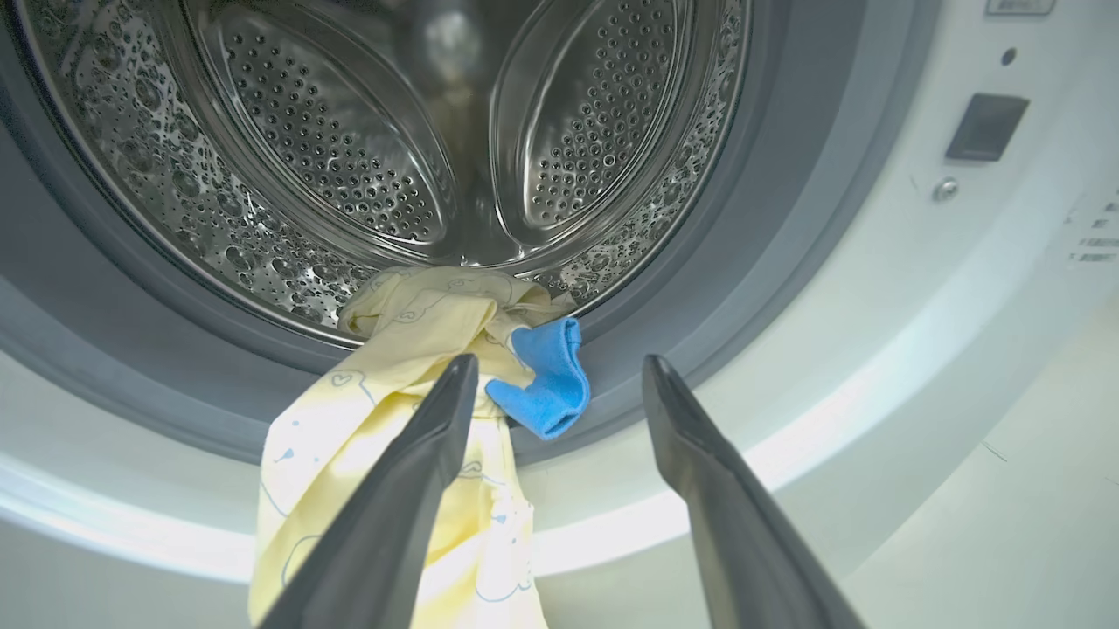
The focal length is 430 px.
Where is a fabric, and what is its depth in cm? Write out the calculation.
Position in the image: (545, 404)
Edge pixels: (522, 425), (574, 319)
Size in the image = sqrt((574 - 522)^2 + (425 - 319)^2) = 118 px
True size ≈ 5.1 cm
Distance = focal length * true size / size in the image = 430 * 5.1 / 118 = 18.6 cm
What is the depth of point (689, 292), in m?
0.19
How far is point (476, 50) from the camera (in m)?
0.41
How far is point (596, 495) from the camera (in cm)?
22.9
